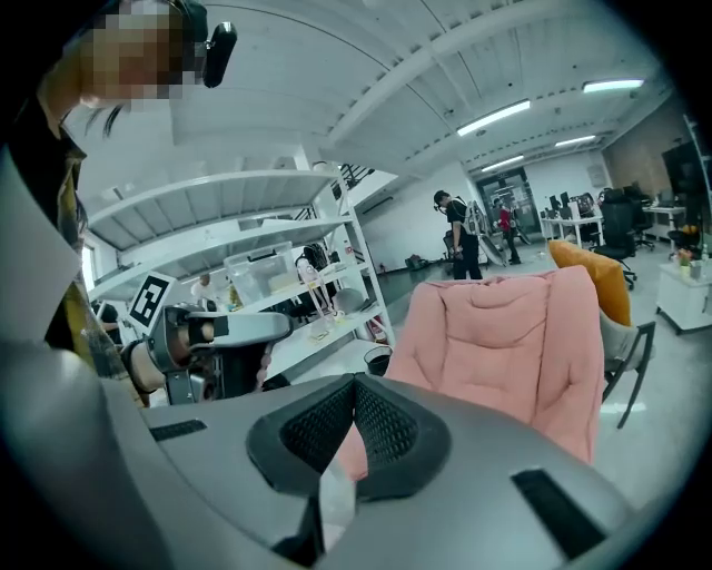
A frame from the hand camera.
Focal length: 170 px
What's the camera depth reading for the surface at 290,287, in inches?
40 inches
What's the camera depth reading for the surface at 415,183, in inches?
160 inches
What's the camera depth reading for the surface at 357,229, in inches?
55 inches
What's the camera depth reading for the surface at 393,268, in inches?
214 inches
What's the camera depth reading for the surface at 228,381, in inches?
6 inches
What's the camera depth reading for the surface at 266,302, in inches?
36 inches
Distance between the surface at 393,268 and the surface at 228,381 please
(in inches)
218 inches
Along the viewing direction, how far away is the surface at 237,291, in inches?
34 inches
